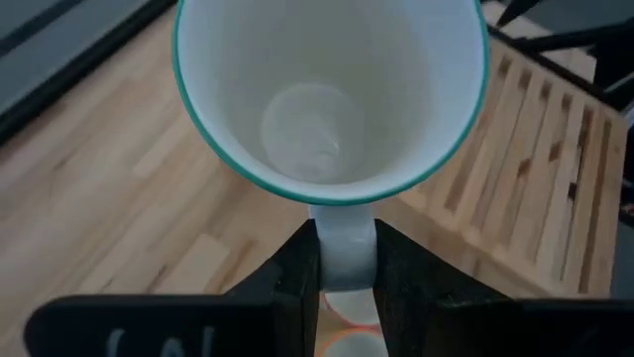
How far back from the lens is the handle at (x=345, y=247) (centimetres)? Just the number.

9.2

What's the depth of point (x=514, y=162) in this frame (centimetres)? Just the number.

31.1

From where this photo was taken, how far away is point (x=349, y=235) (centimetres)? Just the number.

9.3

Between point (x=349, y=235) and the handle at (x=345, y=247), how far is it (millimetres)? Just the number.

4

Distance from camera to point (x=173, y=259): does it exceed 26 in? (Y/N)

N

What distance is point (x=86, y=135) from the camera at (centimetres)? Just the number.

39.5

